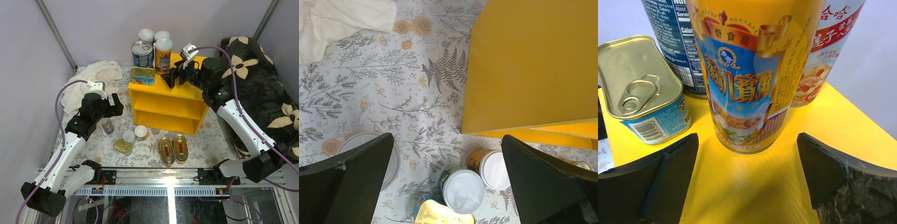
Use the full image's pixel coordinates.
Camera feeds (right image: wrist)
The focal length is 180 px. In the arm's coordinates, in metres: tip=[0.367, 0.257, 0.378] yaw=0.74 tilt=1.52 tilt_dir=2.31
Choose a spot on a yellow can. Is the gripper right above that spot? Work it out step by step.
Yellow can: pixel (751, 70)
Going straight down, the gripper lands at: (747, 147)
Error right in the image ~ 0.000 m
Error up in the image ~ -0.008 m, after correcting for the viewing angle (in raw pixels, the point is above the landing spot)
Image right, in the arm's axes = (cos(yaw), sin(yaw)) = (cos(0.74), sin(0.74)) = (0.738, 0.674)
Image up, in the arm's axes = (-sin(yaw), cos(yaw)) = (-0.674, 0.738)
Move = error right * image right + error up * image up = 0.000 * (0.738, 0.674) + (-0.008) * (-0.674, 0.738) = (0.005, -0.006) m
Goal = tip + move = (0.367, 0.257) + (0.005, -0.006) = (0.372, 0.251) m
Length of the move = sqrt(0.005**2 + (-0.006)**2) = 0.008 m
Lined up (within 0.02 m)? 0.008 < 0.02, so yes
